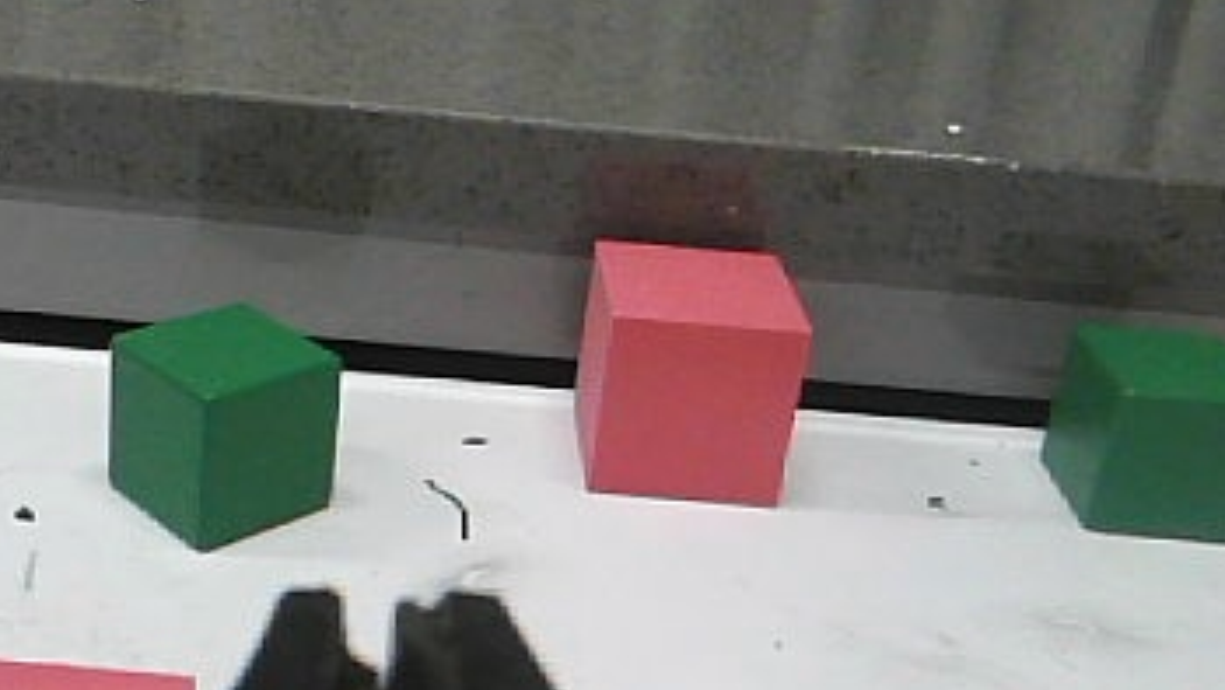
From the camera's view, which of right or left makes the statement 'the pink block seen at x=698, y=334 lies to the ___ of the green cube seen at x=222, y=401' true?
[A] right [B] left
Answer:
[A]
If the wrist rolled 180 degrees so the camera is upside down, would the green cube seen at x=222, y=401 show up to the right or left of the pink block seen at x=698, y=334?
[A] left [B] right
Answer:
[B]
